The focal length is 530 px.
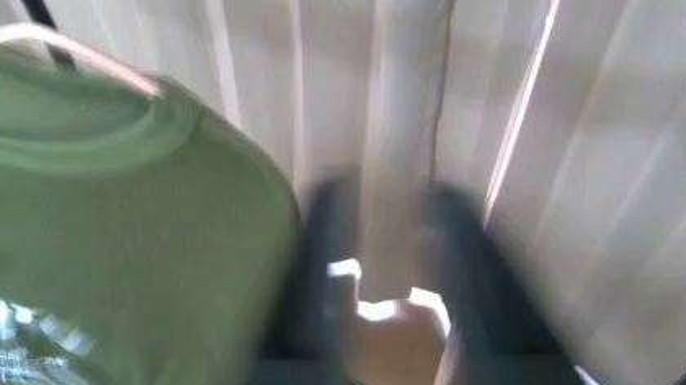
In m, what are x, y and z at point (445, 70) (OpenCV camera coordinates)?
(0.145, -0.171, 0.758)

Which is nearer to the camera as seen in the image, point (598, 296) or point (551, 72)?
point (551, 72)

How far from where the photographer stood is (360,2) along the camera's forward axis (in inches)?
28.66

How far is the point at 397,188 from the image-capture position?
3.241 ft

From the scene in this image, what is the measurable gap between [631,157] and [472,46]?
27.2 centimetres

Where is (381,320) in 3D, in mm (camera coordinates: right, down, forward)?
(91, 301, 1233)

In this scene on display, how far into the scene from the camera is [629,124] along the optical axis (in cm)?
69.9

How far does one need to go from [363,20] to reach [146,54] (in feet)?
1.570

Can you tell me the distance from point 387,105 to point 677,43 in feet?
1.301

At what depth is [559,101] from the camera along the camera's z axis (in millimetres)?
718

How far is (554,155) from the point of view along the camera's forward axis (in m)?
0.786

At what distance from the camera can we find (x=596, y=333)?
3.499 ft

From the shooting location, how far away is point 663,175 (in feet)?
2.398

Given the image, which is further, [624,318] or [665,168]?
[624,318]

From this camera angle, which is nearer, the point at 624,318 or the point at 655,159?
the point at 655,159

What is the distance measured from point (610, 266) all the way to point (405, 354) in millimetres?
478

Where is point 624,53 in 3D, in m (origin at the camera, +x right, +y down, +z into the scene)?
(0.337, -0.166, 0.634)

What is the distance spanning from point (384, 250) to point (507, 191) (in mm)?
357

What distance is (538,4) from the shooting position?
2.080 ft

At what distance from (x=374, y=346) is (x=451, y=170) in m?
0.502

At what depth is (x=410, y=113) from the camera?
2.763 feet
